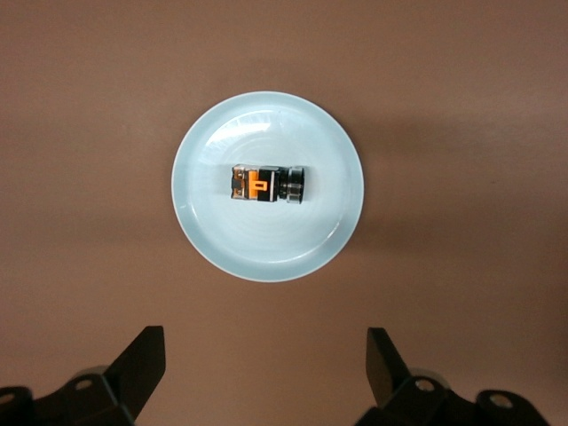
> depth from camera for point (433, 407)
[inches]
3.7 inches.
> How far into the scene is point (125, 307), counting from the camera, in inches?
15.4 inches.
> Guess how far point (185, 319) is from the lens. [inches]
15.4 inches.
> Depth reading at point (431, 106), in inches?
12.7 inches.
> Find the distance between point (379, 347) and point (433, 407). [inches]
1.4 inches.
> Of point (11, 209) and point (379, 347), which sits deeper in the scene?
Point (11, 209).
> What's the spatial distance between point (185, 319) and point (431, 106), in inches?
13.5 inches.
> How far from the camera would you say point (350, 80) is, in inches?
12.6 inches.
